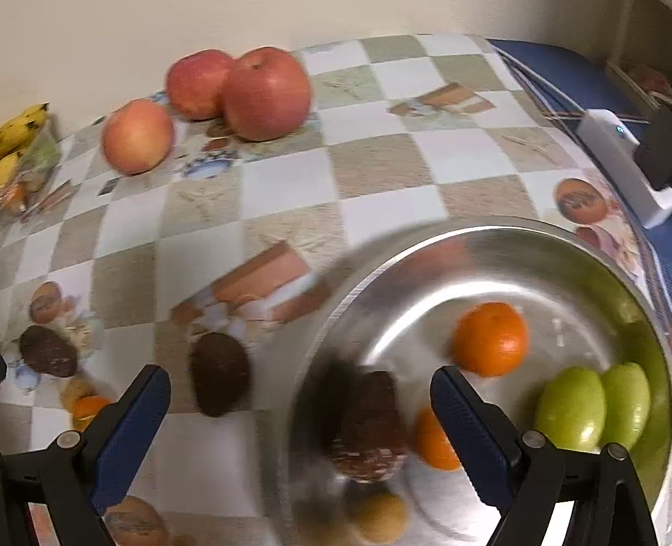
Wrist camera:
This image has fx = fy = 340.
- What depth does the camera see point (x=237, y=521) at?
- The depth of point (x=237, y=521) is 6 inches.
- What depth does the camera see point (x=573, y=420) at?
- The depth of point (x=573, y=420) is 5 inches.
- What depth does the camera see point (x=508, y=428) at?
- The depth of point (x=508, y=428) is 3 inches.
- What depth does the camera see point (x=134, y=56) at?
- The depth of point (x=134, y=56) is 12 inches.
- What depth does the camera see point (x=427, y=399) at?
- The depth of point (x=427, y=399) is 7 inches.
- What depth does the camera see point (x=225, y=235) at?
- The depth of point (x=225, y=235) is 9 inches.
